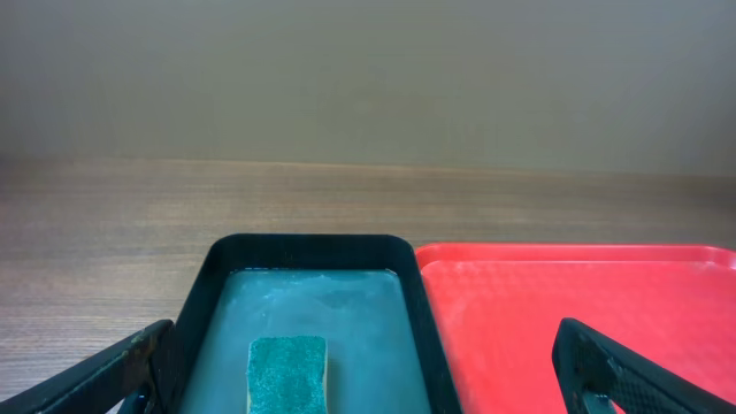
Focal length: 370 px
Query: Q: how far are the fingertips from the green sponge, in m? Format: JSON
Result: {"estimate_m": 0.177}
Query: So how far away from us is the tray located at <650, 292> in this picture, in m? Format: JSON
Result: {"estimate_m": 0.378}
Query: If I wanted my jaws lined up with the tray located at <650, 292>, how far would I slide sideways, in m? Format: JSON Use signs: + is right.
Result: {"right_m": 0.288}
